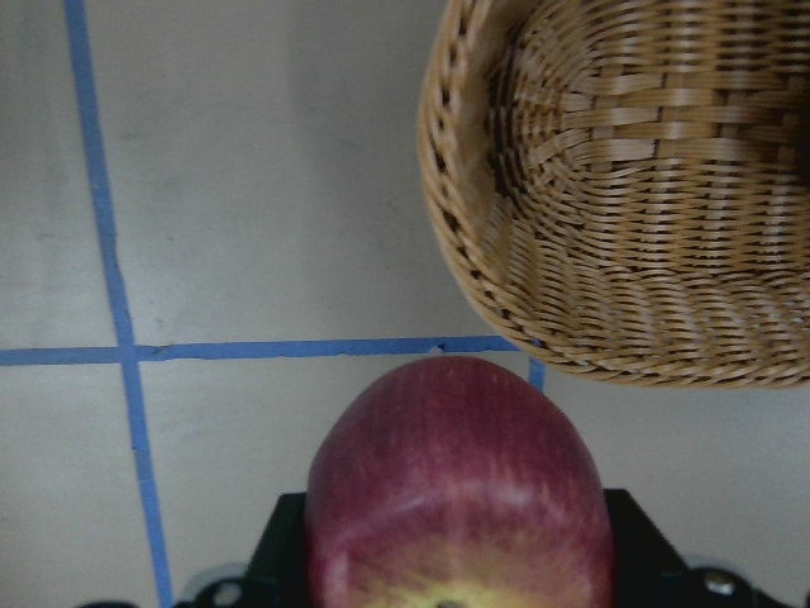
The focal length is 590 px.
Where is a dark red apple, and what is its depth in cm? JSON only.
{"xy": [453, 493], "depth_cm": 11.5}
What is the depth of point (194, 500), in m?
0.37
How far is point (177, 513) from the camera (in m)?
0.37
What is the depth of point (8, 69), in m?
0.28
